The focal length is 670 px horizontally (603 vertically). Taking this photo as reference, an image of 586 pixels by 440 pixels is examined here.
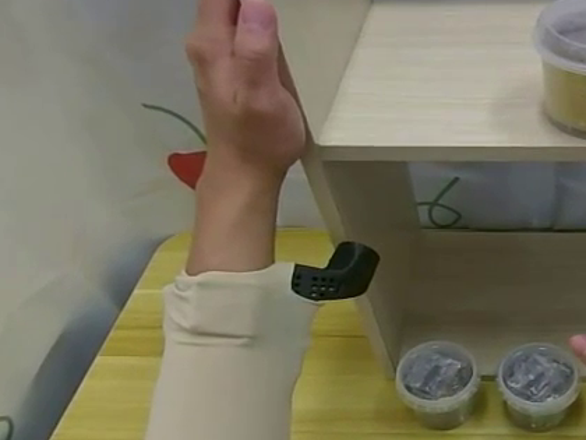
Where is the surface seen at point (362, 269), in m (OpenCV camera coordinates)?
(0.040, 0.033, 0.410)

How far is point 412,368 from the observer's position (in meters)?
0.541

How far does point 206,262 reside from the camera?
0.392 m

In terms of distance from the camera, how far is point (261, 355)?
37.9 cm

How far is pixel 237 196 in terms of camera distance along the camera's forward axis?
1.269 ft

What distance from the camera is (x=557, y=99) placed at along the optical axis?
0.359 m

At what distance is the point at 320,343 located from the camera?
65.5cm

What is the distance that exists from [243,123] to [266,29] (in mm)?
52

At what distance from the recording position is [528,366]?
1.672ft

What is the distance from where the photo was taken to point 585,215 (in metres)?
0.670

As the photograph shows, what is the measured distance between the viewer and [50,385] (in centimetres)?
73.5

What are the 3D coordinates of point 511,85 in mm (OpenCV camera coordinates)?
(135, -98, 420)

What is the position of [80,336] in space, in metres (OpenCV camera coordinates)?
(-0.200, 0.130, 0.756)
